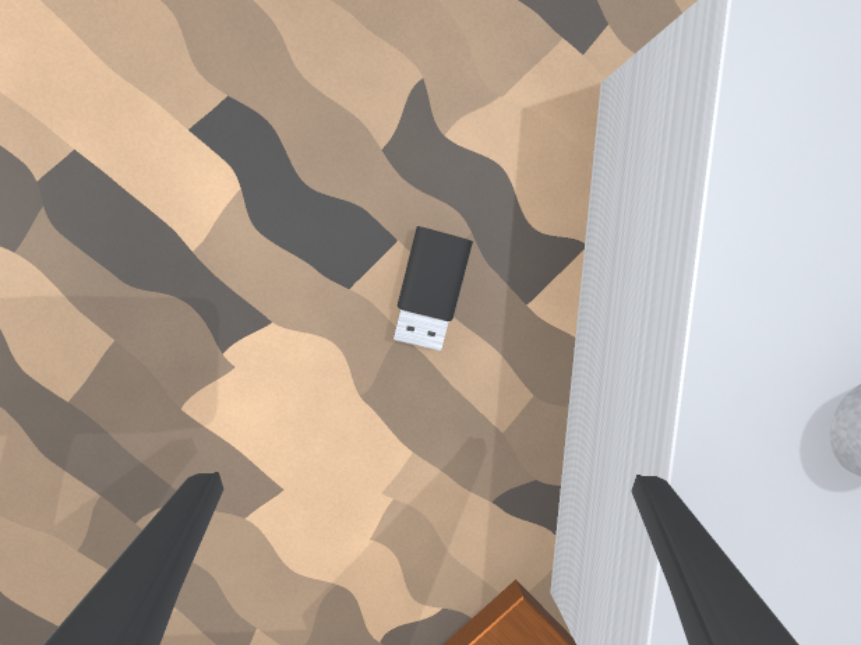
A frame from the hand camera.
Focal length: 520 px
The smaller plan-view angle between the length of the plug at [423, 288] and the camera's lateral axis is 76 degrees.
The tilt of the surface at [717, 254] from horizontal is 0 degrees.
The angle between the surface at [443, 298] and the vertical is 88 degrees.
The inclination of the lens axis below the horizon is 82 degrees.
